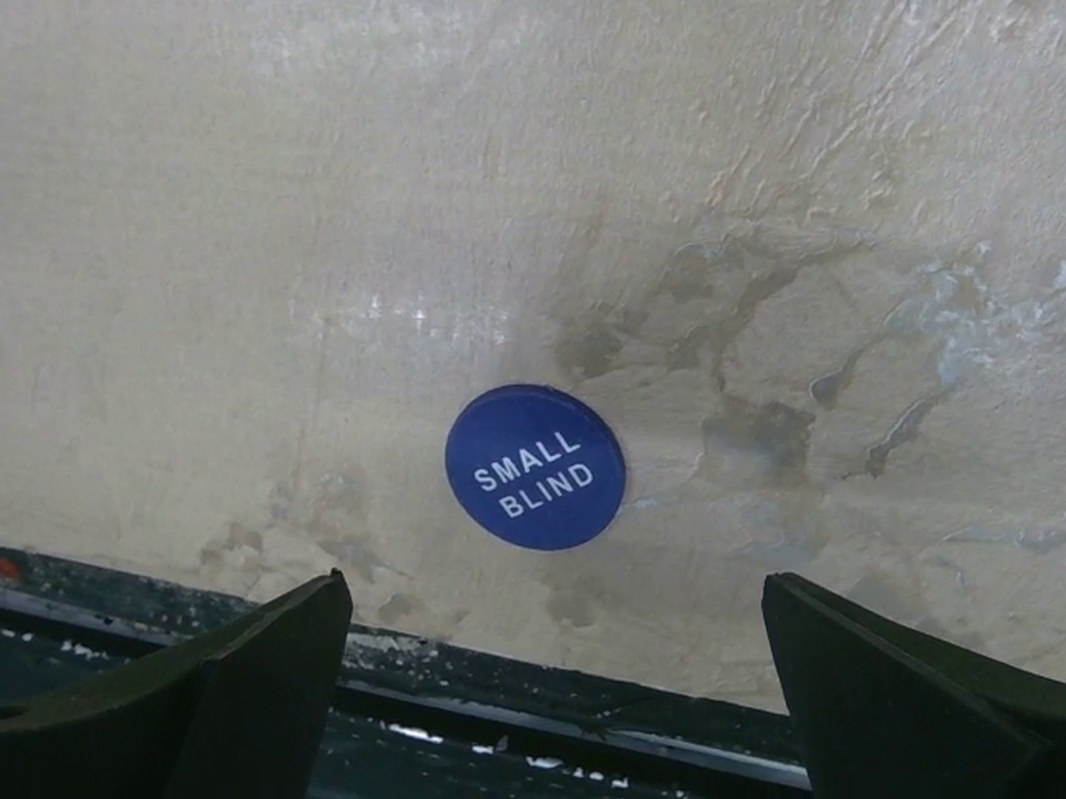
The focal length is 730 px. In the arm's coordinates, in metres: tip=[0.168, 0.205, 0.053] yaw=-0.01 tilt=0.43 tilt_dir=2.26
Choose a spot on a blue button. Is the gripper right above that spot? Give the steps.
Blue button: at (537, 473)
Spot straight below the gripper: (603, 485)
Offset right in the image ≈ -0.017 m
Offset up in the image ≈ 0.001 m
Image right, in the arm's axes = (cos(yaw), sin(yaw)) = (cos(-0.01), sin(-0.01)) = (1.000, -0.010)
Image up, in the arm's axes = (-sin(yaw), cos(yaw)) = (0.010, 1.000)
Move = offset right × image right + offset up × image up = -0.017 × (1.000, -0.010) + 0.001 × (0.010, 1.000) = (-0.017, 0.001) m
Target = tip + move = (0.168, 0.205) + (-0.017, 0.001) = (0.151, 0.206) m
Distance to move = √((-0.017)² + 0.001²) = 0.017 m
Lined up (within 0.02 m)? 0.017 < 0.02, so yes
